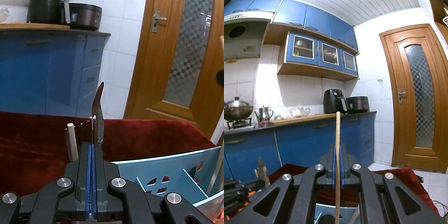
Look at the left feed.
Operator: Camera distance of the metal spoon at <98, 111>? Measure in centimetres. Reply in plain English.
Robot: The metal spoon at <98, 111> is at a depth of 12.6 centimetres.
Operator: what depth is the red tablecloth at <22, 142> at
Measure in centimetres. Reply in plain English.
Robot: Seen from the camera, the red tablecloth at <22, 142> lies at a depth of 29.6 centimetres.
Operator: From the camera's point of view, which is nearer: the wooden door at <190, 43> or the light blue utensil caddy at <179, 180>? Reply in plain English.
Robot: Of the light blue utensil caddy at <179, 180> and the wooden door at <190, 43>, the one nearer the lens is the light blue utensil caddy.
